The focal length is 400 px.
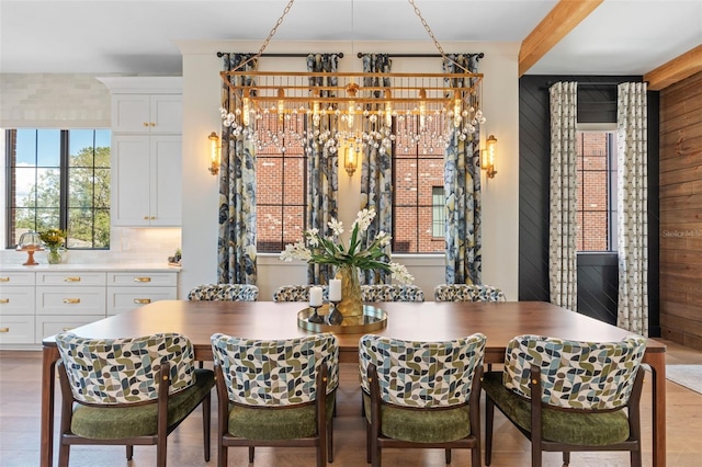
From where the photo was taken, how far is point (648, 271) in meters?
5.04

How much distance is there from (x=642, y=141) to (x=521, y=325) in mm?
3713

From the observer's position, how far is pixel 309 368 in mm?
1779

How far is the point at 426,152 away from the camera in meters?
4.54

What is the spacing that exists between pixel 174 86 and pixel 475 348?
13.8ft

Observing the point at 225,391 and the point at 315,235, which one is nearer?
the point at 225,391

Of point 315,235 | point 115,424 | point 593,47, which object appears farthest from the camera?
point 593,47

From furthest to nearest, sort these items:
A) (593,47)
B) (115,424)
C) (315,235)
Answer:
(593,47), (315,235), (115,424)

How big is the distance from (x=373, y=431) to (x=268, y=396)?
0.51 meters

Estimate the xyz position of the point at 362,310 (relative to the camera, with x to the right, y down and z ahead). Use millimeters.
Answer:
(71, 480, 2496)

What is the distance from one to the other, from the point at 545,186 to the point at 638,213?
1.08 m

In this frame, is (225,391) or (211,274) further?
(211,274)

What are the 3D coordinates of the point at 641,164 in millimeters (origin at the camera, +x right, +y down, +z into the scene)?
(3394, -802, 4703)

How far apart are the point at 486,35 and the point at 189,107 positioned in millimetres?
3170

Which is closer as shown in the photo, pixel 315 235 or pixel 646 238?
pixel 315 235

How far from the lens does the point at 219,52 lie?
4.23 metres

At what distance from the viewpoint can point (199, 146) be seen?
427cm

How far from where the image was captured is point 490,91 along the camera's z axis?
14.0ft

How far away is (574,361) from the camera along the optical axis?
1.71 metres

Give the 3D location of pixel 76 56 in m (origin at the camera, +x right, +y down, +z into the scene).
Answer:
(-3.13, -2.02, 4.58)

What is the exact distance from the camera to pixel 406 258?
4.33 metres

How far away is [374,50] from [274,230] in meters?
2.22

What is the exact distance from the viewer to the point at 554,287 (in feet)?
15.3
